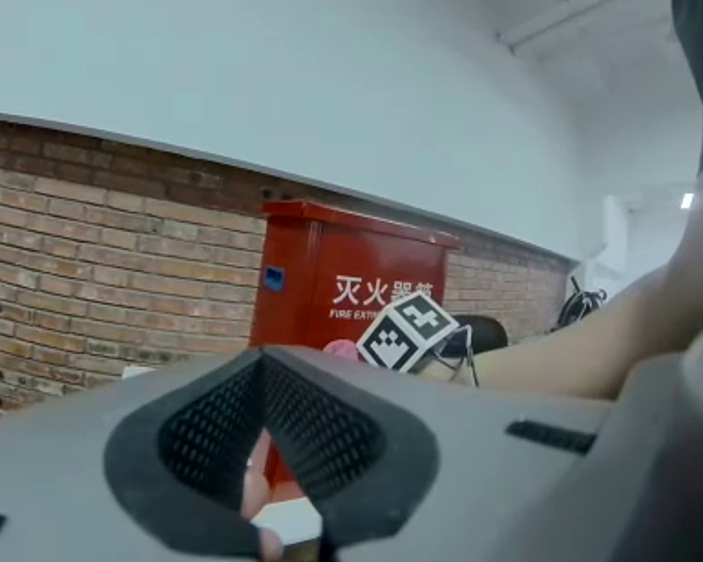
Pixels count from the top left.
Is it the surface at (x=94, y=214) or the surface at (x=488, y=70) that's closer to the camera?
[A] the surface at (x=488, y=70)
[B] the surface at (x=94, y=214)
[B] the surface at (x=94, y=214)
Tell me whether the surface at (x=435, y=30) is closer to the camera than the surface at (x=346, y=250).
[A] No
[B] Yes
[A] No
Depth estimate for the surface at (x=300, y=245), please.
[A] 11 centimeters
[B] 41 centimeters
[C] 22 centimeters
[B] 41 centimeters
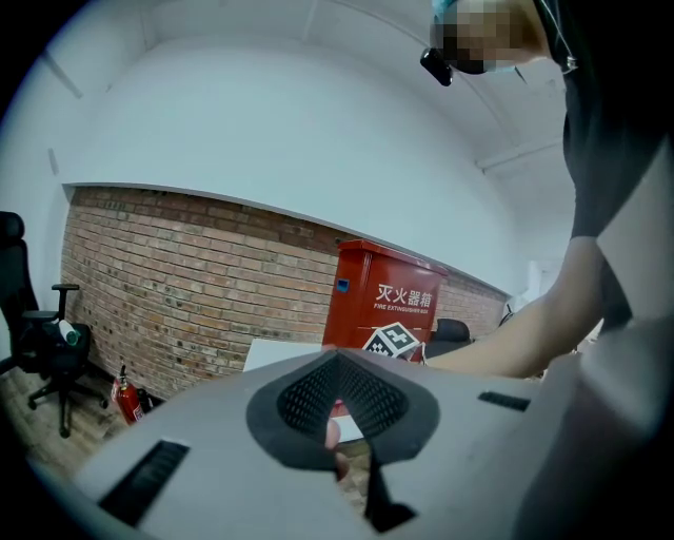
Is it the surface at (x=436, y=135) or the surface at (x=365, y=176) that's closer to the camera?
[A] the surface at (x=436, y=135)
[B] the surface at (x=365, y=176)
[B] the surface at (x=365, y=176)
Tell me whether the surface at (x=205, y=158) is closer to the camera than the surface at (x=412, y=242).
[A] No
[B] Yes
[B] Yes
Depth estimate for the surface at (x=279, y=267), please.
[A] 50 centimeters
[B] 82 centimeters
[B] 82 centimeters
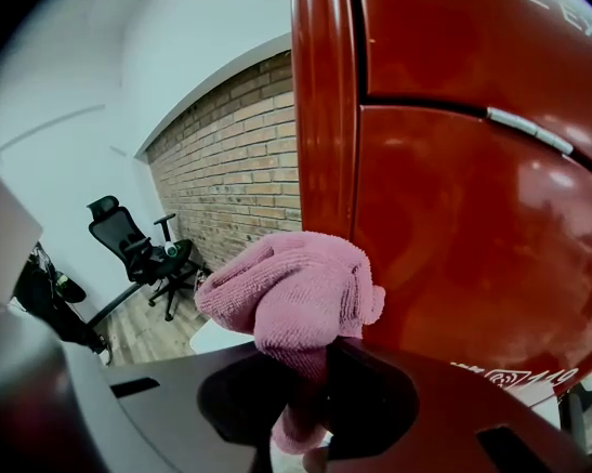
Is it the surface at (x=241, y=121) or the surface at (x=206, y=338) that's closer to the camera?
[A] the surface at (x=206, y=338)
[B] the surface at (x=241, y=121)
[A] the surface at (x=206, y=338)
Tell me whether the surface at (x=254, y=227) is closer to the camera than the surface at (x=231, y=162).
[A] Yes
[B] No
[B] No
Depth estimate for the surface at (x=179, y=158), please.
[A] 205 centimeters
[B] 106 centimeters
[B] 106 centimeters
